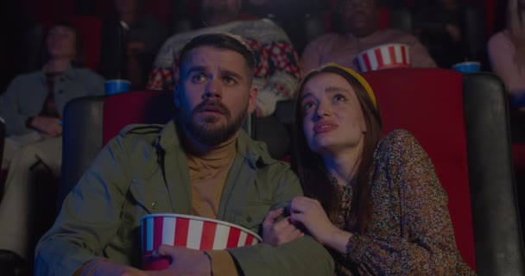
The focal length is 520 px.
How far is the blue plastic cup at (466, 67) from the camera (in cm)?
162.1
